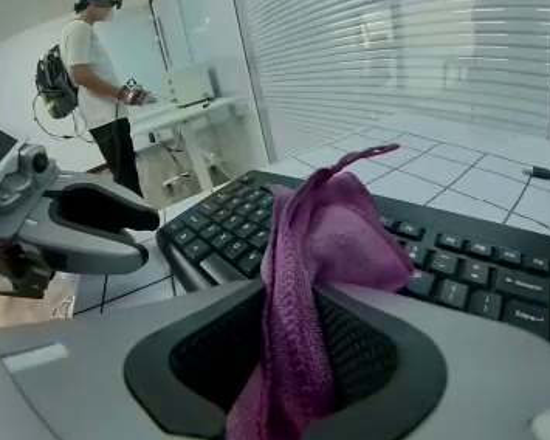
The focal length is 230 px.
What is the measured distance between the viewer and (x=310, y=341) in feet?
0.312

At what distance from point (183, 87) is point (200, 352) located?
167.0 centimetres

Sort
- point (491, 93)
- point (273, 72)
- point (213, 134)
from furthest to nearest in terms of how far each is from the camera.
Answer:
point (213, 134), point (273, 72), point (491, 93)

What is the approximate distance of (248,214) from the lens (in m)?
0.208

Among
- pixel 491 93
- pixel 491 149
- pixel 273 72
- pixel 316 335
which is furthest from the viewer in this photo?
pixel 273 72

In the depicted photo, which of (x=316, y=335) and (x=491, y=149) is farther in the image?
(x=491, y=149)

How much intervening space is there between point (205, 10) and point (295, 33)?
37.11 inches

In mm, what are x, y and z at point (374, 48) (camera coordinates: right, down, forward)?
(239, -399, 431)

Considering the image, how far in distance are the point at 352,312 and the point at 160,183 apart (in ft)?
8.349

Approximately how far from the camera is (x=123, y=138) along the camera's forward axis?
1.428m

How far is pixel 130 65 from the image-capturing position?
2.899 meters

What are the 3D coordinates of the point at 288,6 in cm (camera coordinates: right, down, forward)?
(4.0, -68.4, 56.1)

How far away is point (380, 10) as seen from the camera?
35.5cm

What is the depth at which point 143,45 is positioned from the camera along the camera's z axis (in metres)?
2.826

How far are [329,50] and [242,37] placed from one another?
591 millimetres

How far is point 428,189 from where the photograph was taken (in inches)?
8.46

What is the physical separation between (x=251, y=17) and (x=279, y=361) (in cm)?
111.6

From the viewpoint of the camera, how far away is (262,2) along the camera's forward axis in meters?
0.644

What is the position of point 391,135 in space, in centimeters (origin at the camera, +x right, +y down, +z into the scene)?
(19.8, -13.7, 35.0)

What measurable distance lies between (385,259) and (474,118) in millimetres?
443

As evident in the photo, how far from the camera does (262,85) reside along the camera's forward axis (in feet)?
3.133

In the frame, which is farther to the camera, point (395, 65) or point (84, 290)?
point (395, 65)
